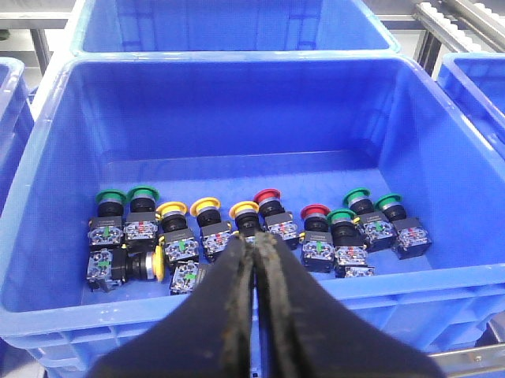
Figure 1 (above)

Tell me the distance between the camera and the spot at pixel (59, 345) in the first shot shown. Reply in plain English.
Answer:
The camera is 9.9 inches from the spot at pixel (59, 345) in the first shot shown.
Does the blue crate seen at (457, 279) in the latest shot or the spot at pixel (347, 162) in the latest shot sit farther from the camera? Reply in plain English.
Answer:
The spot at pixel (347, 162) in the latest shot is the more distant one.
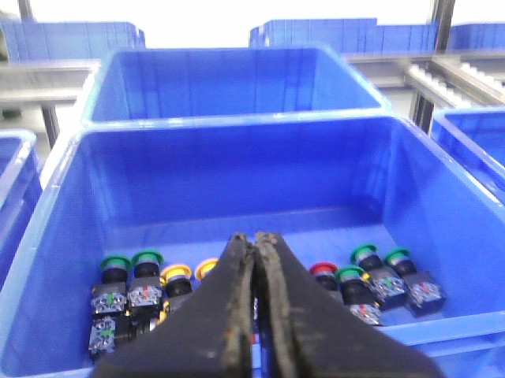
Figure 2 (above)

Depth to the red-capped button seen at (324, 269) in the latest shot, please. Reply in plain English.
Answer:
Around 18.5 inches.
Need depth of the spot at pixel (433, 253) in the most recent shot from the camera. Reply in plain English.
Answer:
18.2 inches from the camera.
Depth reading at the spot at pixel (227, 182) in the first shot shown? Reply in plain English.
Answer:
I'd estimate 21.3 inches.
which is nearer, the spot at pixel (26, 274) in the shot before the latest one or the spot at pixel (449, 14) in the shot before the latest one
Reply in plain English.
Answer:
The spot at pixel (26, 274) in the shot before the latest one, it seems.
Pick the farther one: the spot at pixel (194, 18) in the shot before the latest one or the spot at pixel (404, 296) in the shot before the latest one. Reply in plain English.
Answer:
I think the spot at pixel (194, 18) in the shot before the latest one.
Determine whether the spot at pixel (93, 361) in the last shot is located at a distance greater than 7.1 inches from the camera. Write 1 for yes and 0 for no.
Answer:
1
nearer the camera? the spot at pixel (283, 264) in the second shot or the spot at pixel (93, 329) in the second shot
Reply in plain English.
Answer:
The nearer one is the spot at pixel (283, 264) in the second shot.
